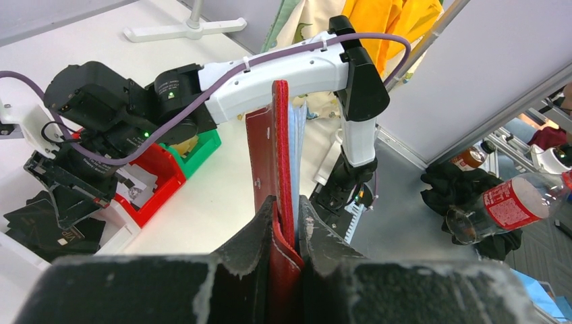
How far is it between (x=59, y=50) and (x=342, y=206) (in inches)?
28.64

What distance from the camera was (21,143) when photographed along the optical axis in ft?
1.649

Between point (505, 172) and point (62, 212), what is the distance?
1430mm

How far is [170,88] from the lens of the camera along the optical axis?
342 millimetres

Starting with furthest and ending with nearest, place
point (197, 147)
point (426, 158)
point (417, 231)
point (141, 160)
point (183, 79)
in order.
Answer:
point (426, 158) → point (417, 231) → point (197, 147) → point (141, 160) → point (183, 79)

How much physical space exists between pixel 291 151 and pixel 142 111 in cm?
29.6

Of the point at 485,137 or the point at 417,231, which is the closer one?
the point at 417,231

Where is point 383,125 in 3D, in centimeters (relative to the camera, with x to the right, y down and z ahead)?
(30.3, -12.3, 95.0)

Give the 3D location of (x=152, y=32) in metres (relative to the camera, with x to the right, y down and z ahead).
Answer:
(-0.357, -0.339, 0.748)

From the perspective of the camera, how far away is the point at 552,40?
63.2 cm

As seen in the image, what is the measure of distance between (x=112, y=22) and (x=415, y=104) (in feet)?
2.792

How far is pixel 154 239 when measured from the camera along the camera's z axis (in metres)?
0.508

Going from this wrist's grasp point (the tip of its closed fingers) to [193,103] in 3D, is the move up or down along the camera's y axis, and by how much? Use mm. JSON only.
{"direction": "up", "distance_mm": 86}

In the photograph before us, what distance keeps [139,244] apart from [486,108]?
2.892ft

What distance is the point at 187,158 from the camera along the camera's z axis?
0.604 m

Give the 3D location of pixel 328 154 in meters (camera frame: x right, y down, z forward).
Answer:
(0.103, -0.024, 0.787)

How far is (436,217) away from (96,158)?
0.838 metres

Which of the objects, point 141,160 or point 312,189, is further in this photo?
point 312,189

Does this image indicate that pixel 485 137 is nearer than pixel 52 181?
No

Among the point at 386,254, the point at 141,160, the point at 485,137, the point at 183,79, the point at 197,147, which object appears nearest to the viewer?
the point at 183,79

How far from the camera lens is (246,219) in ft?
1.956

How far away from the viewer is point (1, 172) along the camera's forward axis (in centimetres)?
46.8

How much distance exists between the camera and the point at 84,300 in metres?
0.031

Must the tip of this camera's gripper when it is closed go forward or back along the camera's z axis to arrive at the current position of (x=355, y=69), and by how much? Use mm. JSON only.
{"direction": "forward", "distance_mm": 190}

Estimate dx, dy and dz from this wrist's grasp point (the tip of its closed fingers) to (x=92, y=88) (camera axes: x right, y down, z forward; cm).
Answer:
(-19.7, -9.4, 14.0)

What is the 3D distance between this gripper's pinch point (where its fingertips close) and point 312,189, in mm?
565

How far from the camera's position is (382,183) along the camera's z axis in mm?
826
